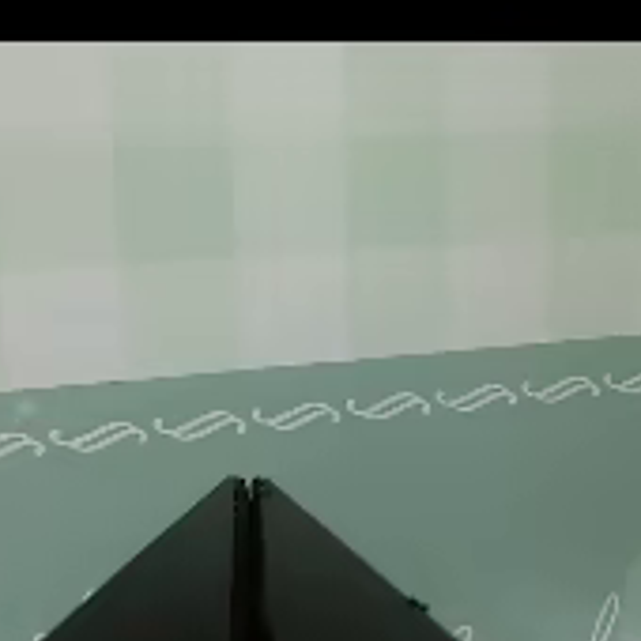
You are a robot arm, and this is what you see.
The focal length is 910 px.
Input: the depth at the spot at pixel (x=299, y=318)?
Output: 32.2 cm
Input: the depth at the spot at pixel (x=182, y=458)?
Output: 31.4 cm
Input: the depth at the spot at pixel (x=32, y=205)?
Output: 29.2 cm
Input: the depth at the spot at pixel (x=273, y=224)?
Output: 31.7 cm
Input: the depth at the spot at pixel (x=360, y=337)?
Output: 33.0 cm
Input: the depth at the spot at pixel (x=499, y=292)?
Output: 34.4 cm
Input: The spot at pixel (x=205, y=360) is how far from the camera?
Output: 31.4 cm
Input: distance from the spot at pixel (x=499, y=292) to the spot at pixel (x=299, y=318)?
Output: 7.8 cm
